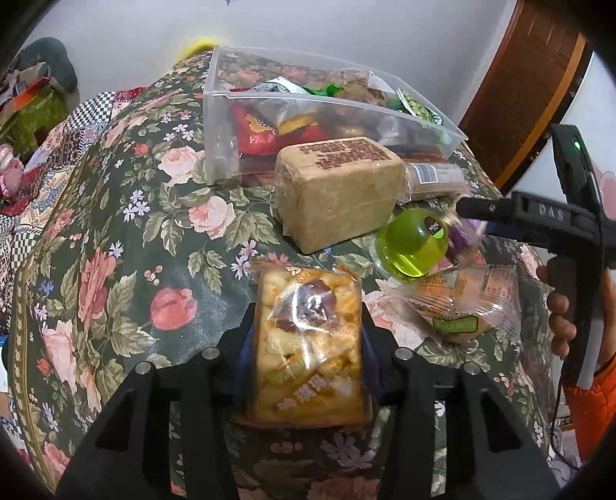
**Question:** Which is closest to the camera between the point at [309, 298] and the green round container @ [411, 246]?
**Answer:** the point at [309, 298]

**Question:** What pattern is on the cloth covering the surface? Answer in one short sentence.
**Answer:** The cloth has a floral pattern with pink flowers and green leaves on a dark background.

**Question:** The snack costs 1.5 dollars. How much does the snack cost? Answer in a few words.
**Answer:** 1.5 dollars

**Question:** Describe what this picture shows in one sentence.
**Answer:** A black gripper is around a clear-wrapped snack packet on a flowery cloth, with a tan wrapped block, a green round object, other packets and a clear plastic bin nearby.

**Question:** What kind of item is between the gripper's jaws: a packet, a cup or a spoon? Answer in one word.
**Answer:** Packet

